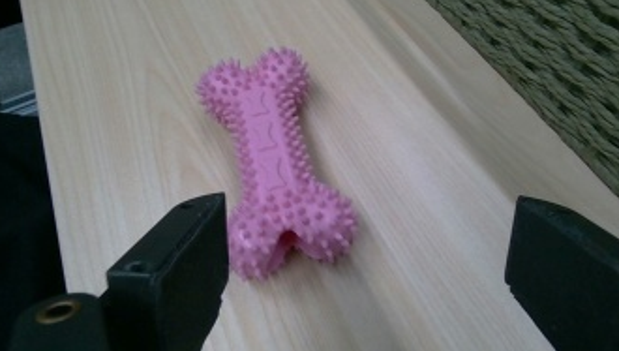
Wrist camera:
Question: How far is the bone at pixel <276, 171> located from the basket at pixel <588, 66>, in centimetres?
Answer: It's about 14.1cm.

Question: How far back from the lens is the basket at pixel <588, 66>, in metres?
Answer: 0.170m from the camera.

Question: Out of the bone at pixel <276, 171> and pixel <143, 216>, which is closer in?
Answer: The bone at pixel <276, 171> sits closer.

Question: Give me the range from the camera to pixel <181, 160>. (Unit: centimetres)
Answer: I'd estimate 22.0cm.

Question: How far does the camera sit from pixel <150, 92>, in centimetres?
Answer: The depth is 24.9cm.

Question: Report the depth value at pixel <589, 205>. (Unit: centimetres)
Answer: 17.7cm.

